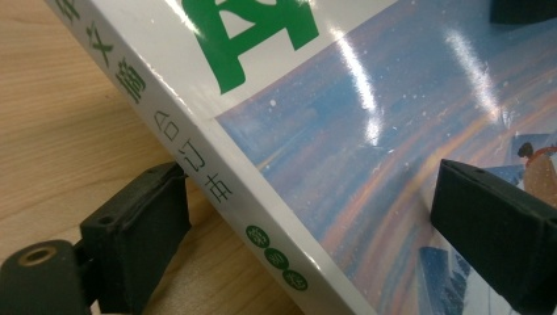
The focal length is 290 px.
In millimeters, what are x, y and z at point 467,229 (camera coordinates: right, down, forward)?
(48, 18, 73)

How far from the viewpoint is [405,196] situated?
9.0 centimetres

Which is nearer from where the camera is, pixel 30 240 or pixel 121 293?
pixel 121 293

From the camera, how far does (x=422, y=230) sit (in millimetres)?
90

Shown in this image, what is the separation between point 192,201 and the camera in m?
0.117

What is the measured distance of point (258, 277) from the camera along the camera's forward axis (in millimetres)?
111

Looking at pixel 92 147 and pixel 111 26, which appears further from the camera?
pixel 92 147

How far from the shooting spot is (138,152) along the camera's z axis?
0.122 m

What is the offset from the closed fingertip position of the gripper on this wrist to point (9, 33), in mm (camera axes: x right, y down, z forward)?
(-135, -65, 18)

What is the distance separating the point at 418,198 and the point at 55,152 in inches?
5.29

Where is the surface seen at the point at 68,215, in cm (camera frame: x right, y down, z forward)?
(-7.5, 2.1, 10.1)

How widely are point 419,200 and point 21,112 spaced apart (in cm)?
15.4

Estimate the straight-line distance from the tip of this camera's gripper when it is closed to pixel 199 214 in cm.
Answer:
4.6

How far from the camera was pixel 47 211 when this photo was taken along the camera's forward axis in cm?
9.9

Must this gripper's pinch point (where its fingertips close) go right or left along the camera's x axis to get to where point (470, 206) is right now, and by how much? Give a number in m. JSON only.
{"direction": "right", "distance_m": 0.039}

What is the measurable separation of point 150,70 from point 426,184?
0.087 metres

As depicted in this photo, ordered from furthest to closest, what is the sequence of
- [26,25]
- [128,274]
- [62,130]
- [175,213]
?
[26,25] > [62,130] > [175,213] > [128,274]

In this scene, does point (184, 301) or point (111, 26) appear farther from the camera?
point (184, 301)

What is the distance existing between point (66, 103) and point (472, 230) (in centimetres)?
15.6

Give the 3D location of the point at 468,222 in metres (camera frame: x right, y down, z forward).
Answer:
(0.048, 0.017, 0.072)

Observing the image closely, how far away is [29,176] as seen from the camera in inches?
4.05

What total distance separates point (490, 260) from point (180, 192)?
0.270 feet

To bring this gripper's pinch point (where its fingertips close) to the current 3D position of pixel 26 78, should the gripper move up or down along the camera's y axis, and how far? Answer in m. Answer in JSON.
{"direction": "up", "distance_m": 0.042}

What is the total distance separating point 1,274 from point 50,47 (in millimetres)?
128

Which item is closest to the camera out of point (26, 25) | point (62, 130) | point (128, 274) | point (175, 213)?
point (128, 274)

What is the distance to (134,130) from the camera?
0.127 m

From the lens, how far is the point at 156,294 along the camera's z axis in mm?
97
